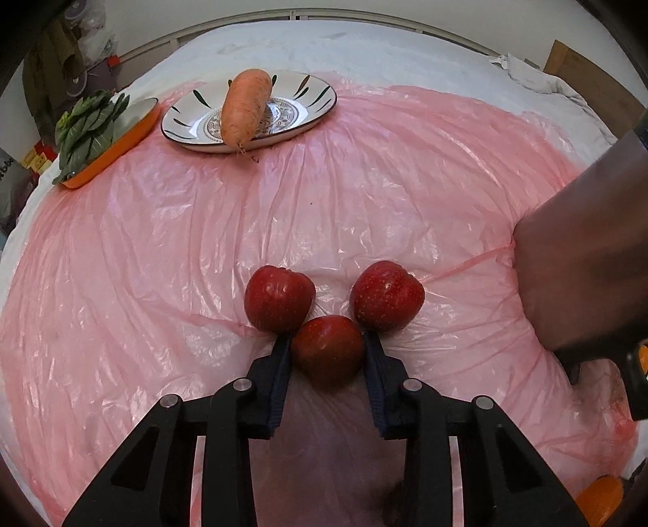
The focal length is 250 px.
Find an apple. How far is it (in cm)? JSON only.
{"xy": [327, 348], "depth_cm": 9.9}
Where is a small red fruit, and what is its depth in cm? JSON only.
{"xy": [278, 300], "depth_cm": 10.2}
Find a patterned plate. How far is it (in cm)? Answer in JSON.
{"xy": [302, 99], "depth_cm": 24.0}
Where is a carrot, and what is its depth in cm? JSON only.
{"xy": [248, 94], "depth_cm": 17.2}
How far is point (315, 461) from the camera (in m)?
0.09
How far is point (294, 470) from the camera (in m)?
0.08
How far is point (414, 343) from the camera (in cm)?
11.6
